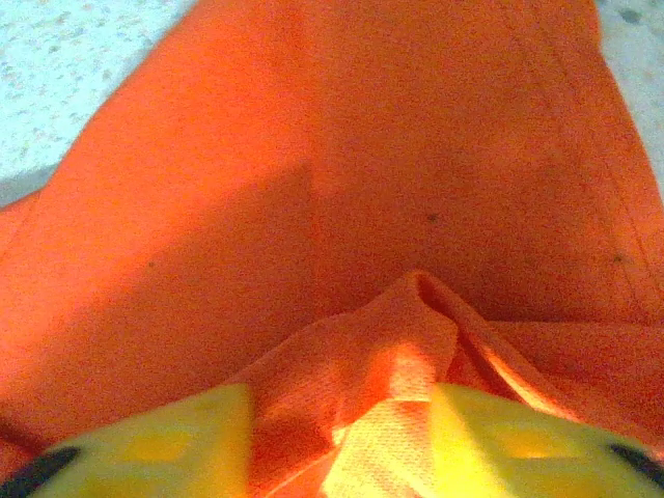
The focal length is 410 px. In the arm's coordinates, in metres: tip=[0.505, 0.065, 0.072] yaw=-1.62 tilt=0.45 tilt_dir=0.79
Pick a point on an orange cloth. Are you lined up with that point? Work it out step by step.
Orange cloth: at (301, 153)
Where the gripper would land: (339, 403)
Offset right in the picture ≈ -0.031 m
Offset up in the picture ≈ 0.061 m
Picture right, in the arm's axes = (cos(yaw), sin(yaw)) = (cos(-1.62), sin(-1.62)) = (-0.049, -0.999)
Picture up, in the arm's axes = (-sin(yaw), cos(yaw)) = (0.999, -0.049)
Move = offset right × picture right + offset up × picture up = -0.031 × (-0.049, -0.999) + 0.061 × (0.999, -0.049) = (0.062, 0.028) m
Goal = tip + move = (0.505, 0.065) + (0.062, 0.028) = (0.567, 0.093) m
Distance to move = √(0.062² + 0.028²) = 0.068 m
Lined up (within 0.02 m)? 0.068 ≥ 0.02, so no
